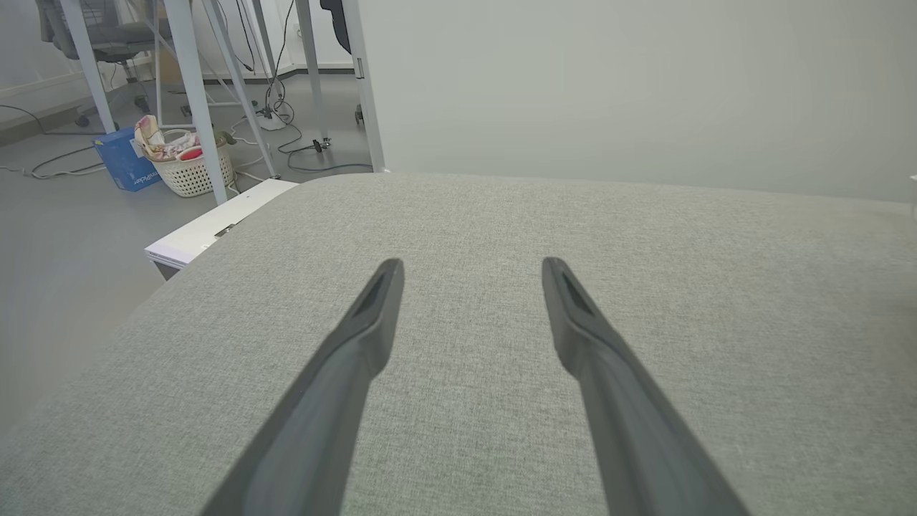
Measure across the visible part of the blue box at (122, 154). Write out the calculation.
Physical span ≈ 21.1 cm
Endpoints: (112, 133), (141, 189)
Apparent span = sqrt((141 - 112)^2 + (189 - 133)^2) = 63 px
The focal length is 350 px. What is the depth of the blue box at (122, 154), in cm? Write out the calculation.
Depth = focal length * physical span / apparent span = 350 * 21.1 / 63 = 117.2 cm
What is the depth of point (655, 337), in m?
0.217
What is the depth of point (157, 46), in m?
1.741
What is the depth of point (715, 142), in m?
0.557
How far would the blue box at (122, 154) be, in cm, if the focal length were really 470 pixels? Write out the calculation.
Depth = focal length * physical span / apparent span = 470 * 21.1 / 63 = 157.4 cm
